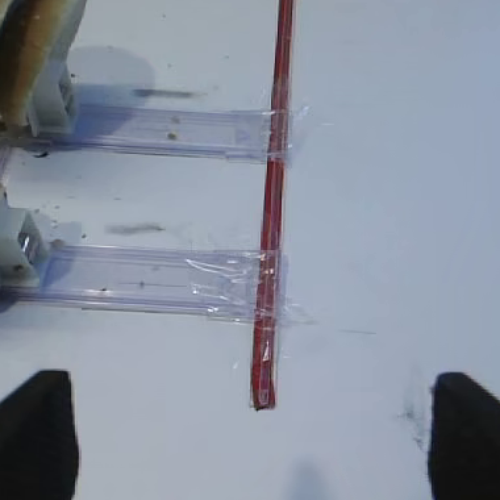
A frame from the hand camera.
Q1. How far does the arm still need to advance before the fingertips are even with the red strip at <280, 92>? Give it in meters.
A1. Approximately 0.329 m.

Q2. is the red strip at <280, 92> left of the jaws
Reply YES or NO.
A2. NO

